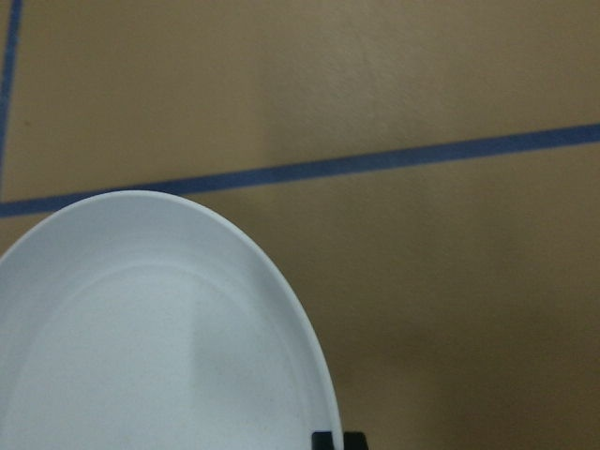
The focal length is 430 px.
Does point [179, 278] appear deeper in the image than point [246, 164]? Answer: No.
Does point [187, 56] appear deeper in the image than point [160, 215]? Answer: Yes.
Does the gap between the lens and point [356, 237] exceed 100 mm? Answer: Yes.
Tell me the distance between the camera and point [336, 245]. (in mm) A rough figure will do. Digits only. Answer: 232
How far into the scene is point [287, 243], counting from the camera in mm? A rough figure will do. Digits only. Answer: 235
